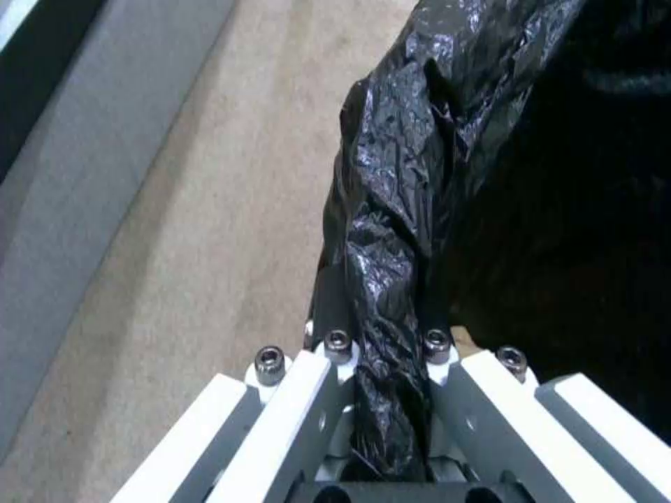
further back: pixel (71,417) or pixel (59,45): pixel (71,417)
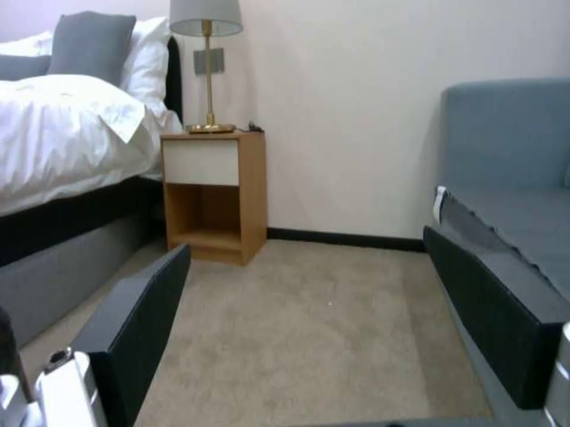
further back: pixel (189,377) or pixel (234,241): pixel (234,241)
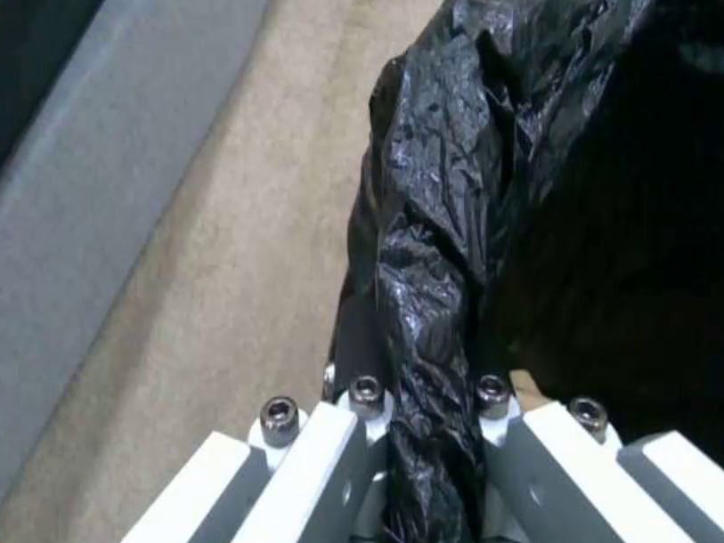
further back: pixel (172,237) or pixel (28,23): pixel (172,237)
